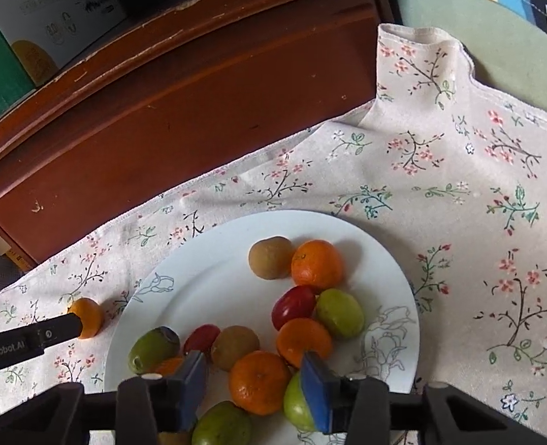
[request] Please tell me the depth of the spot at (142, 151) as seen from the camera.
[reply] 32.6 centimetres
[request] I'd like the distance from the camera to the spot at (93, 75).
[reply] 25.6 centimetres
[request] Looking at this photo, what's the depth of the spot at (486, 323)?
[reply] 18.2 centimetres
